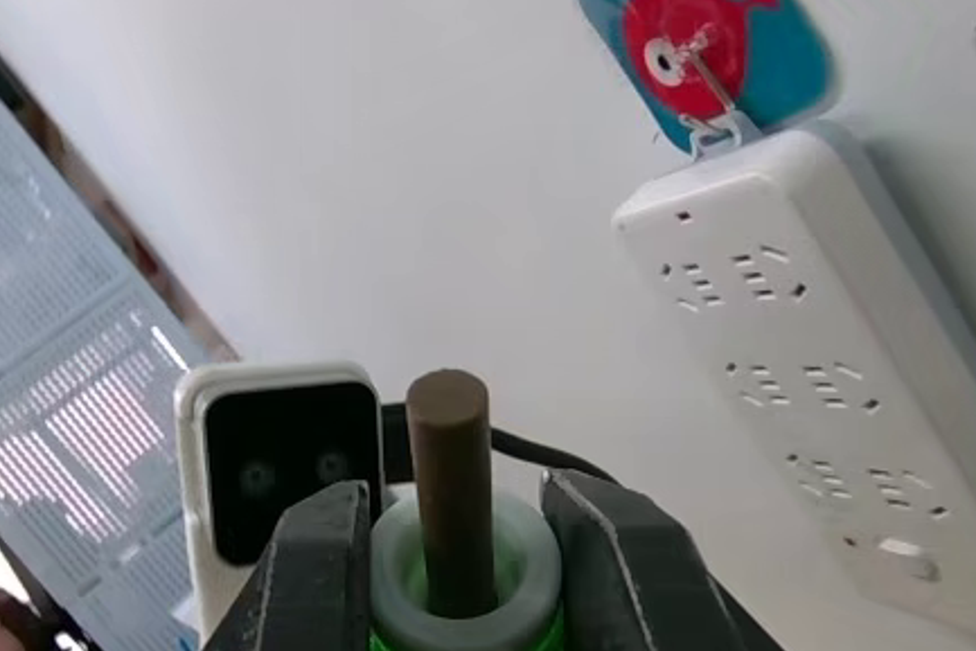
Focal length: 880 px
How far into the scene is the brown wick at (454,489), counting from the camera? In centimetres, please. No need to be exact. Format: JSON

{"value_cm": 8}

